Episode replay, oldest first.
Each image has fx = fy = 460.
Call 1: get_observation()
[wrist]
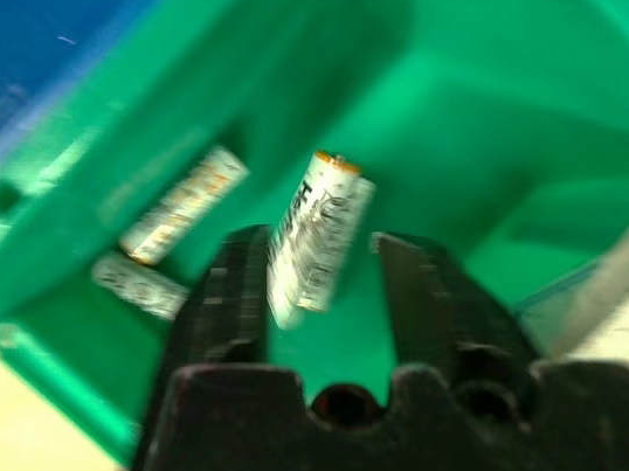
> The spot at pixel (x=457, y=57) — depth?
14.6 cm
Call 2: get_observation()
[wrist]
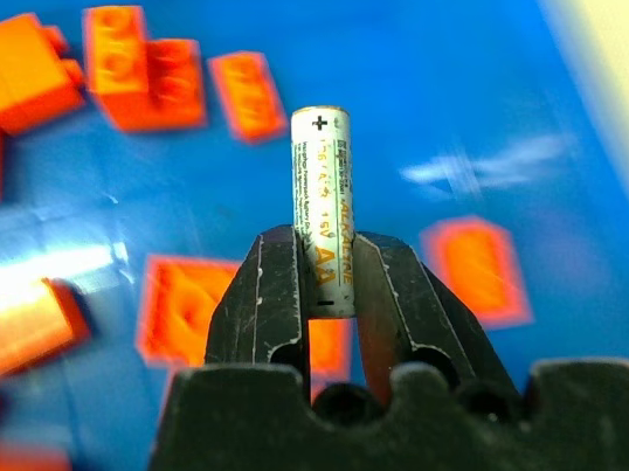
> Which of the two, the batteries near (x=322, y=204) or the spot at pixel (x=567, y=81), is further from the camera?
The spot at pixel (x=567, y=81)
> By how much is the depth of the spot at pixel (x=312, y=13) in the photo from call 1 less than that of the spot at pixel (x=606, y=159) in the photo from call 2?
5.6 cm
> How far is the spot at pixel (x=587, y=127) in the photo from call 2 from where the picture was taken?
19.7 cm
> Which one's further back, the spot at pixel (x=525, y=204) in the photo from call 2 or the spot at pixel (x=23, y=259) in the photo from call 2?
The spot at pixel (x=525, y=204) in the photo from call 2
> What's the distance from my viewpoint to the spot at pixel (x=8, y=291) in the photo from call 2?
15.2 cm
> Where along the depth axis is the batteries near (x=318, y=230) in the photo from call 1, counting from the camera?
15.4 cm
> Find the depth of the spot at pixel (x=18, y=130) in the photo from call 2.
16.7 cm
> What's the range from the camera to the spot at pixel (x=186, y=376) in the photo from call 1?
6.3 cm
